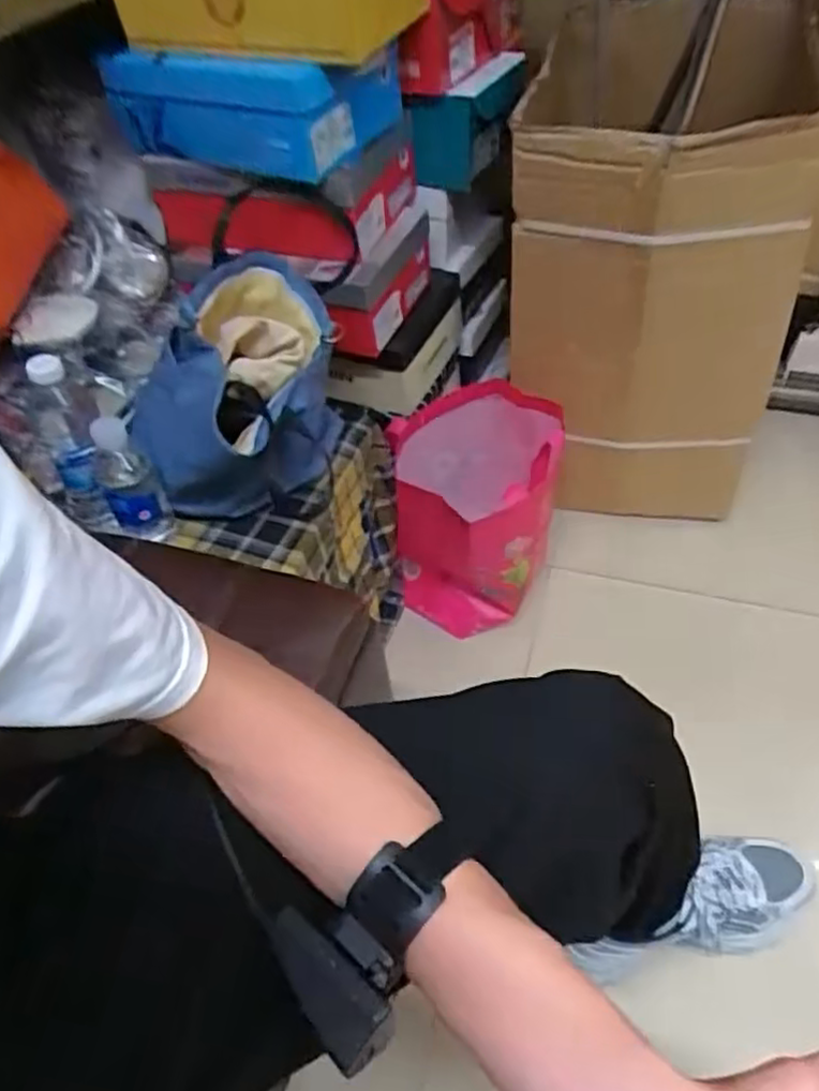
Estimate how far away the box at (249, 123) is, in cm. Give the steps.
Opposite edges: (114, 114), (403, 112)
Real span ≈ 37.1 cm
Span in the image = √((403 - 114)² + (114 - 112)²) = 289 px
Focal length ≈ 730 px
Depth = focal length · real span / span in the image = 730 · 37.1 / 289 = 93.7 cm
